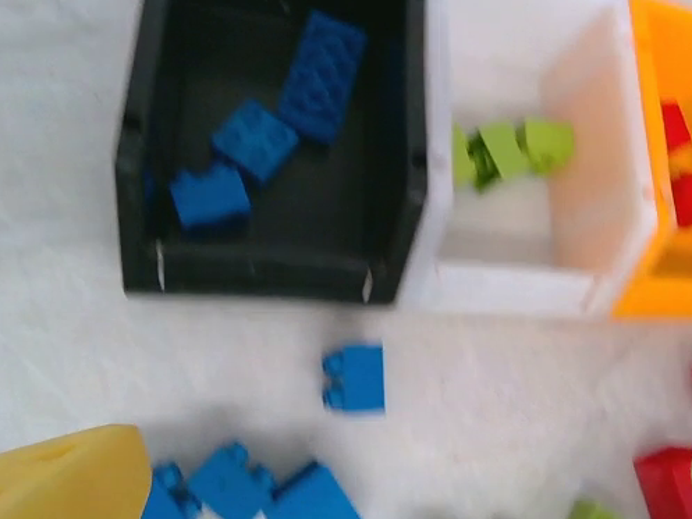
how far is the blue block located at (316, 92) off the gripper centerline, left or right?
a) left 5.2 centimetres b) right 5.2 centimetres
a)
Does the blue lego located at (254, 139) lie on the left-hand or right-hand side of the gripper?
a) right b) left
b)
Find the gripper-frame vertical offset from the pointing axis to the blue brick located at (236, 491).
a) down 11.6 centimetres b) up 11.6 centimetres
a)
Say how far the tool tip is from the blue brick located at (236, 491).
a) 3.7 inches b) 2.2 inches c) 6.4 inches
c)
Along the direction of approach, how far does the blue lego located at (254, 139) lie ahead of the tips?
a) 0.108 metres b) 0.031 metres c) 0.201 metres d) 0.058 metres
c)
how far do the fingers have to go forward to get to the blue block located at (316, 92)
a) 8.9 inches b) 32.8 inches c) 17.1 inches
a)
